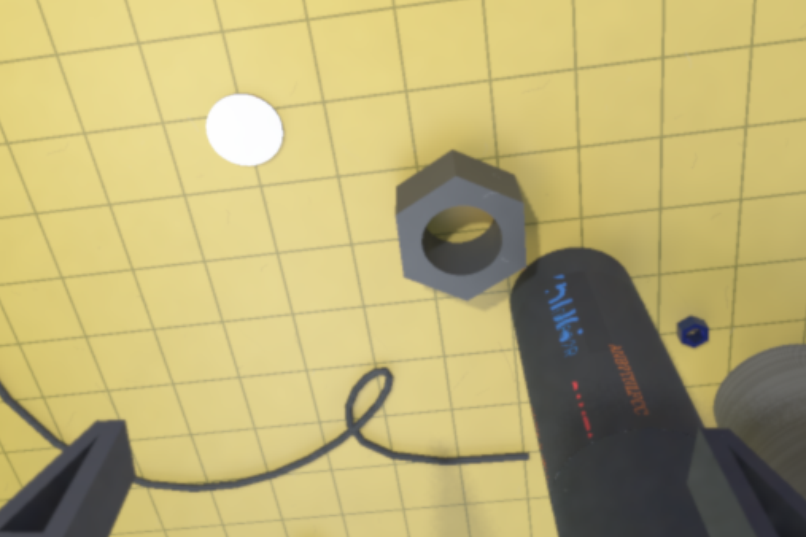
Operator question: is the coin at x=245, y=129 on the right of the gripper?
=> no
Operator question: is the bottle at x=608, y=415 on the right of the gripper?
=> yes
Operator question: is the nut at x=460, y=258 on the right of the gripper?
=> yes
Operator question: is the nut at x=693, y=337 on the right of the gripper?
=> yes
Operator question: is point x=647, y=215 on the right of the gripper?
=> yes
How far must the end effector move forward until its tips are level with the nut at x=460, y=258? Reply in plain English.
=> The forward distance from the fingertips along the gripper's axis to the nut at x=460, y=258 is 0.130 metres.
